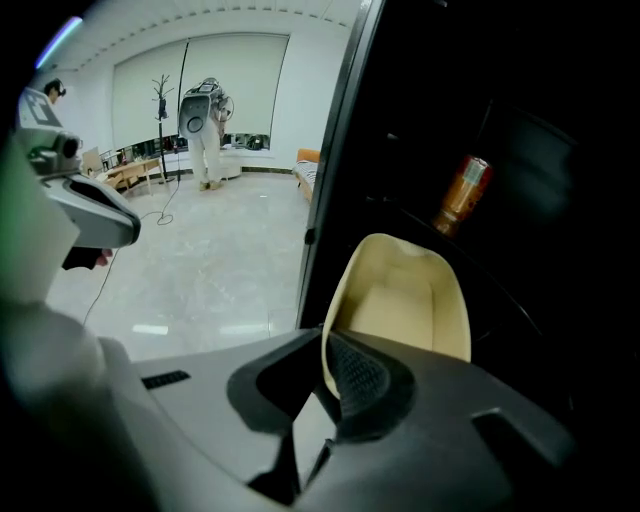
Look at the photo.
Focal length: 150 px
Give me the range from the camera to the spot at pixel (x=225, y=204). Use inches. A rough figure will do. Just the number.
51

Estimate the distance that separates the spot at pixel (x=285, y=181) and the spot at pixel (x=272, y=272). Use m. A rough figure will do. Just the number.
1.80

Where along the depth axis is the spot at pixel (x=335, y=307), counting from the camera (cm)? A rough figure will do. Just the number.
12

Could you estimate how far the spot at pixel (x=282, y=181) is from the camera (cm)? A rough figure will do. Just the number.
211

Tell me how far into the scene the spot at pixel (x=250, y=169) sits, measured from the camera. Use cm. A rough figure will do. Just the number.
227

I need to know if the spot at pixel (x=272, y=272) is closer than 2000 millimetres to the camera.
Yes

